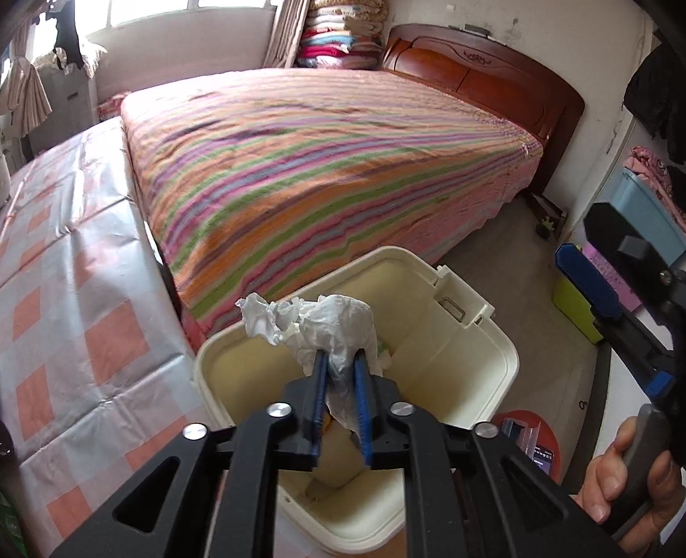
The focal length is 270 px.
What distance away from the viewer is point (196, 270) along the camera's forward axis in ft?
0.79

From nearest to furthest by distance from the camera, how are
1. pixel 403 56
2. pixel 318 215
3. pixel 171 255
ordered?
pixel 171 255 → pixel 318 215 → pixel 403 56

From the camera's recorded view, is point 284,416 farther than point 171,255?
No

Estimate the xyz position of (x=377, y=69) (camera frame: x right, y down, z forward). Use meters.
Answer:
(0.333, -1.974, 2.012)

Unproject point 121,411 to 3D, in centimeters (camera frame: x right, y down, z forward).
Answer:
(-14.9, 8.7, 12.2)

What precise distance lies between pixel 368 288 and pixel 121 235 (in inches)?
10.78

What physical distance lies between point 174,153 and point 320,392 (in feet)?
1.49

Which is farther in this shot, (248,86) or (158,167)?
(248,86)

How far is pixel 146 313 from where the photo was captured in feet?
0.57

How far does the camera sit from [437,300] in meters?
0.26

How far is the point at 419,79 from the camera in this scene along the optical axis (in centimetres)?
169.6

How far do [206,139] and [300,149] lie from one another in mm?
173

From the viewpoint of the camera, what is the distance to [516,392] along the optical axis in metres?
0.69

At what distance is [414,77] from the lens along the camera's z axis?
1.71 m

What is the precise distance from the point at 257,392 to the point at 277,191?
216 millimetres

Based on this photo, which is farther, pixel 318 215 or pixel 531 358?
pixel 531 358

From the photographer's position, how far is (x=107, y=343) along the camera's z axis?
0.490 feet

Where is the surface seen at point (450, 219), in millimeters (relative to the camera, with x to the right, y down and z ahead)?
(286, -159, 679)

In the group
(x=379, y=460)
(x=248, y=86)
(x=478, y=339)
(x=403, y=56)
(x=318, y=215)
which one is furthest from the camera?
(x=403, y=56)

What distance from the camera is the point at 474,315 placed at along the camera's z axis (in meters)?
0.23

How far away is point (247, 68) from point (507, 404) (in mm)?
3203

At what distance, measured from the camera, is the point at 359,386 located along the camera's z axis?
0.09 m

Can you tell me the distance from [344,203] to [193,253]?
19.5 cm
